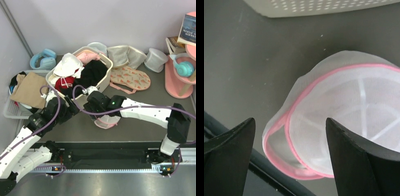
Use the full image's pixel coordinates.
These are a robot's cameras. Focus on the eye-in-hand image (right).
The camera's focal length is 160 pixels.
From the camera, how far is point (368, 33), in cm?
25 centimeters
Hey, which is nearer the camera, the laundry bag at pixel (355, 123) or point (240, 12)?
The laundry bag at pixel (355, 123)
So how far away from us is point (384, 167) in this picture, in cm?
6 centimeters
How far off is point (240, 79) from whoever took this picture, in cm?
26 centimeters
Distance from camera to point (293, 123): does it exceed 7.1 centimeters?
Yes
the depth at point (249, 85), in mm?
267 millimeters
